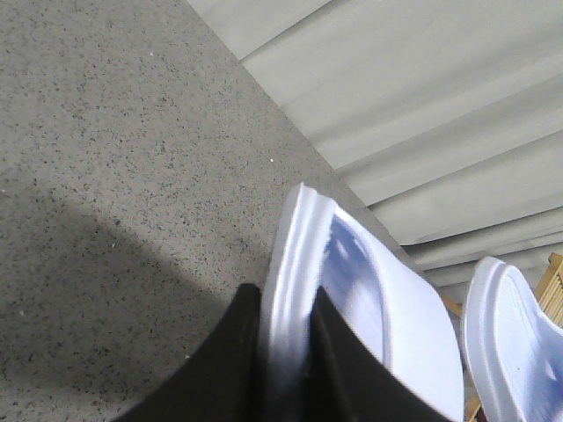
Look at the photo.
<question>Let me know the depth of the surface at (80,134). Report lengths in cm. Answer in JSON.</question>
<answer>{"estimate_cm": 30.9}</answer>
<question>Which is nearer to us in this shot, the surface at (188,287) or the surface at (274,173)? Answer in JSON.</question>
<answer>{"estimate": "surface at (188,287)"}</answer>
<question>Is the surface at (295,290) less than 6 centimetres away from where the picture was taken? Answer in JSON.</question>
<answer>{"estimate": false}</answer>
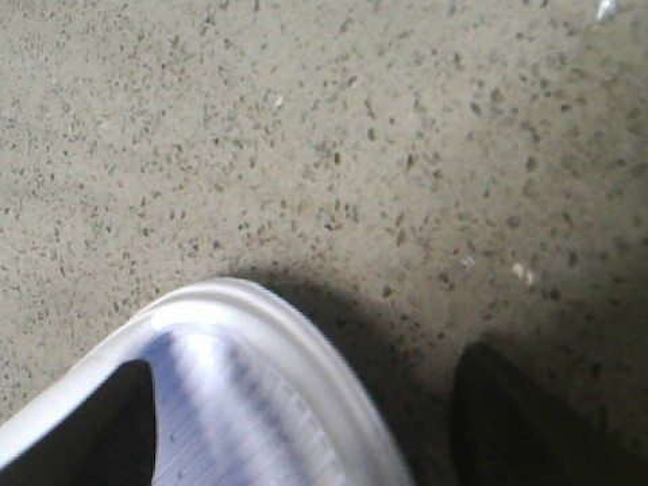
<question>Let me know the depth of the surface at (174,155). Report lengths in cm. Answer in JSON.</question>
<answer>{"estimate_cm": 19.5}</answer>
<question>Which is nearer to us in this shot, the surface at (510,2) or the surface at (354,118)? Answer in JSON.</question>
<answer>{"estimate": "surface at (510,2)"}</answer>
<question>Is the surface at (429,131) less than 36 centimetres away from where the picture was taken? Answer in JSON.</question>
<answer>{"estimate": true}</answer>
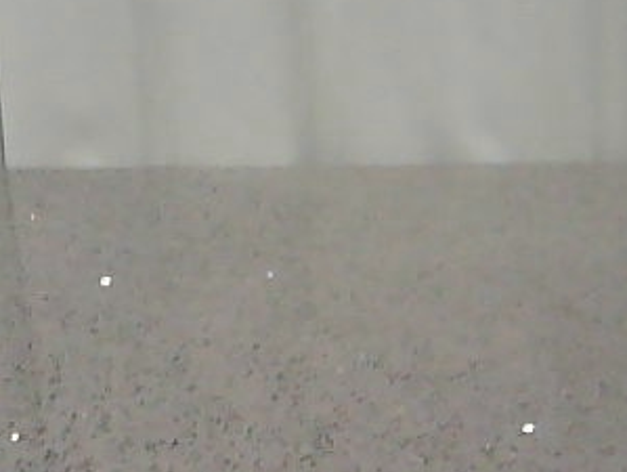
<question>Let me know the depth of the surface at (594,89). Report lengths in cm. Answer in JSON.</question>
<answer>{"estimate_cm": 63.8}</answer>
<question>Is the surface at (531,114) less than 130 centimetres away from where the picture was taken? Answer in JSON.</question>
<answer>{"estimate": true}</answer>
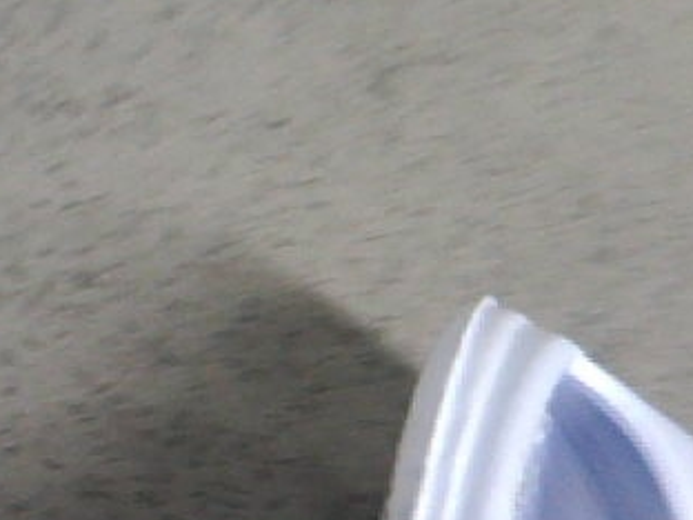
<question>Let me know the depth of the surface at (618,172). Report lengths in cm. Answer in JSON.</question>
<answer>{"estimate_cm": 31.0}</answer>
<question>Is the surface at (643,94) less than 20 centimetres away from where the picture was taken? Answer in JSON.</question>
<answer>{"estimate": false}</answer>
